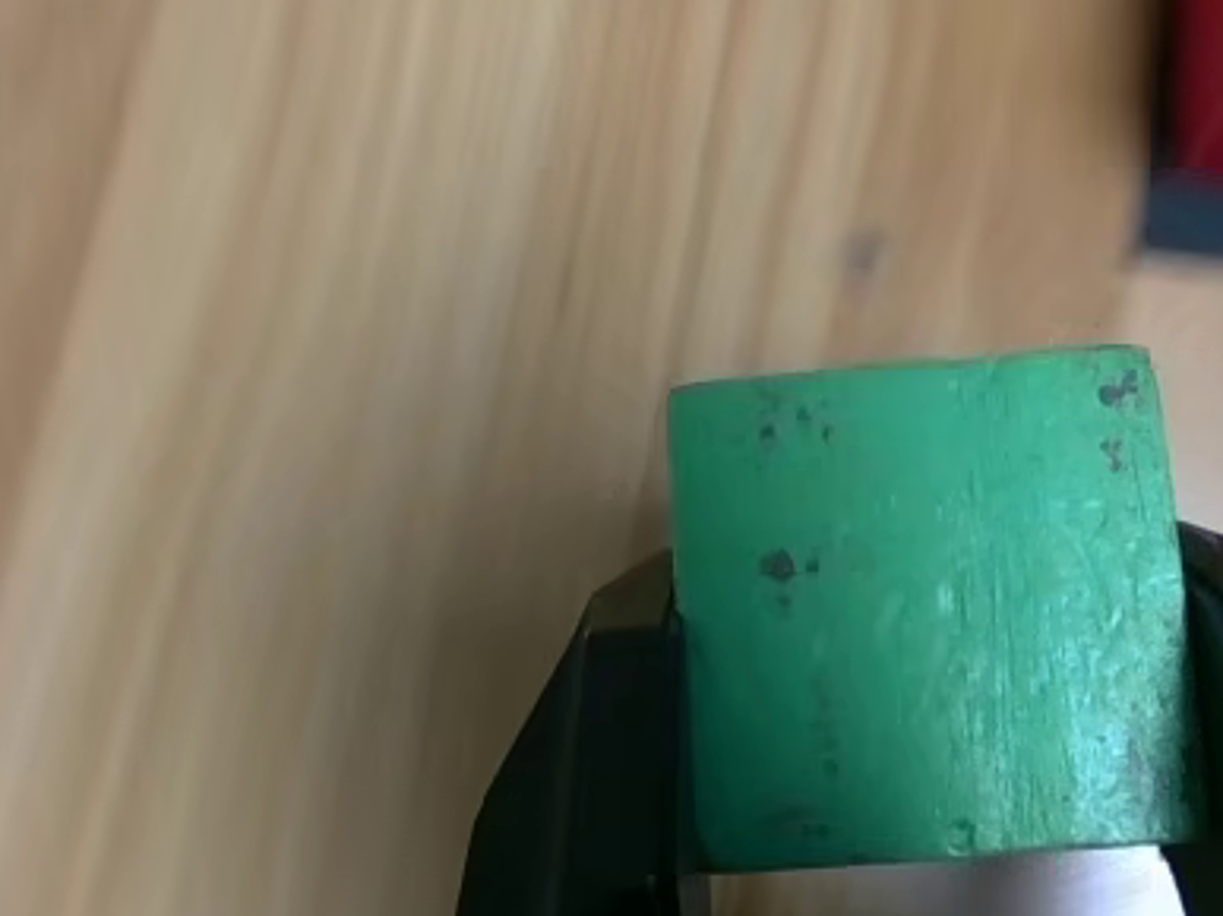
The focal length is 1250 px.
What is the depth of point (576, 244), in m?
0.167
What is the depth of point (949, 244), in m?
0.165
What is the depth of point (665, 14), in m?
0.173
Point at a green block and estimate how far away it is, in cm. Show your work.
Pixel: (930, 560)
Opposite edges: (682, 627), (1180, 591)
Apparent span = sqrt((1180 - 682)^2 + (627 - 591)^2) = 499 px
Physical span ≈ 4.0 cm
Depth = focal length * physical span / apparent span = 1250 * 4.0 / 499 = 10.0 cm
